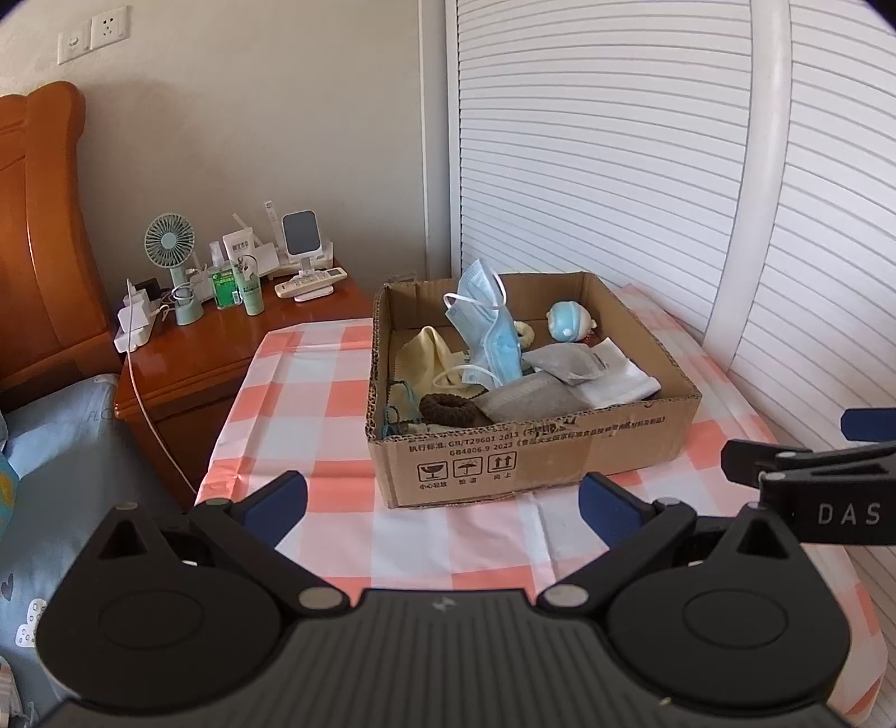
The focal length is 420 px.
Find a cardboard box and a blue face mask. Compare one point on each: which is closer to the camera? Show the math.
Cardboard box: at (505, 458), depth ≈ 28.4 cm
Blue face mask: at (477, 312), depth ≈ 38.7 cm
Compare the depths: 28.4 < 38.7
Closer: cardboard box
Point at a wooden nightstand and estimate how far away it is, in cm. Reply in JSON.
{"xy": [188, 370], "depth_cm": 56.6}
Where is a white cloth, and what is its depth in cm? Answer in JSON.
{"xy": [623, 382], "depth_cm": 36.0}
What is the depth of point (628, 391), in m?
0.348
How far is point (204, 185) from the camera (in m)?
0.738
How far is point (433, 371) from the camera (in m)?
0.390
